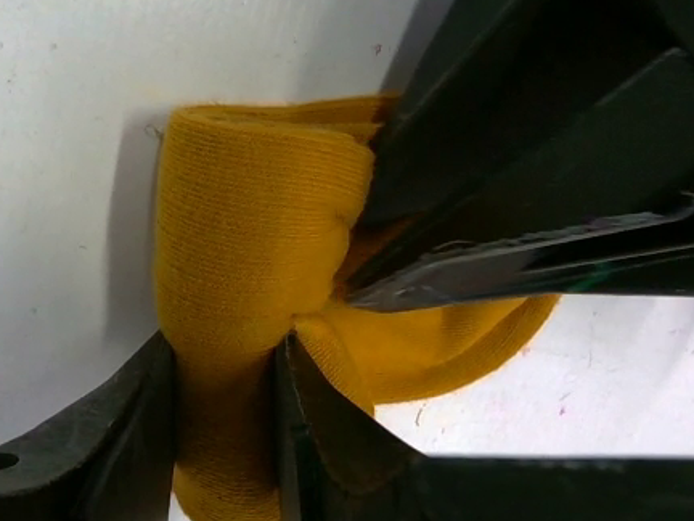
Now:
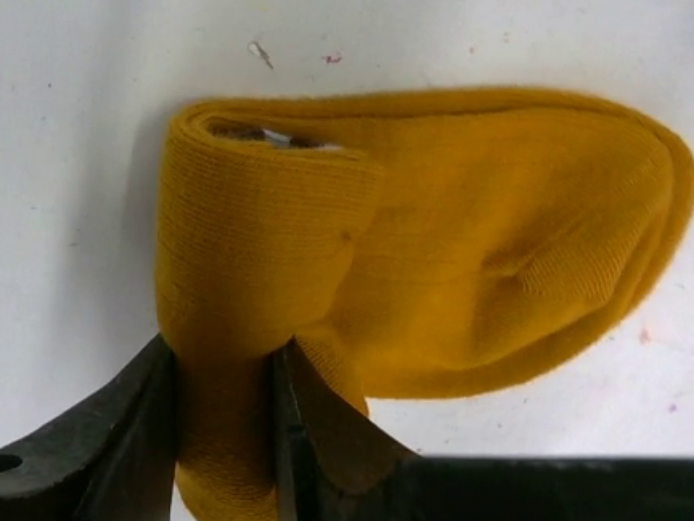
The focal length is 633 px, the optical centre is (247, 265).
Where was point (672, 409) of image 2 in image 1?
[561, 412]
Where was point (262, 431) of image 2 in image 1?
moved
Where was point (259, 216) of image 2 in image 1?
moved
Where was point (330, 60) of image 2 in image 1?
hidden
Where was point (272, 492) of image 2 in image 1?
moved
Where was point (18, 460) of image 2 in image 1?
on the gripper
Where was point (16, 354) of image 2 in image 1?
out of view
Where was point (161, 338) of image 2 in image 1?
on the gripper
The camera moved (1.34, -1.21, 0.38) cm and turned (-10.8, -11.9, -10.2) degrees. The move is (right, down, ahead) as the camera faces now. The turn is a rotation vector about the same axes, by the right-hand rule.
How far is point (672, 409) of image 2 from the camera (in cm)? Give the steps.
In image 1: (561, 412)
Lens distortion: small
With the camera's turn undone = (561, 412) rotated by (10.8, 11.9, 10.2) degrees = (705, 372)
Parallax in y = 372 - 409 = -37 px
Pixels from centre = 372 - 265 = 107 px
Depth = (focal length * move down - pixels from centre * move ahead) / parallax = (633 * (-1.21) - 107 * 0.38) / (-37) = (-765.93 - 40.66) / (-37) = -806.59 / (-37) = 21.8 cm
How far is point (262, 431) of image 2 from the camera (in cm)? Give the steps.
In image 1: it moved, so can't triangulate
Depth by eye ≈ 13.6 cm
